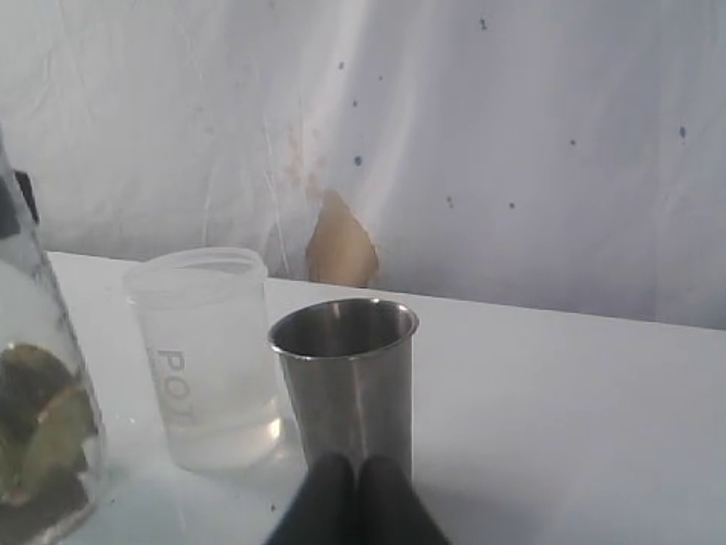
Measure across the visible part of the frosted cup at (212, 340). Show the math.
Real span ≈ 16.7 cm
Opposite edges: (188, 251), (246, 464)
Span in the image = sqrt((246 - 188)^2 + (464 - 251)^2) = 221 px
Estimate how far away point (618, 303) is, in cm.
80.8
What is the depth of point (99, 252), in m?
1.195
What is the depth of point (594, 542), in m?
0.428
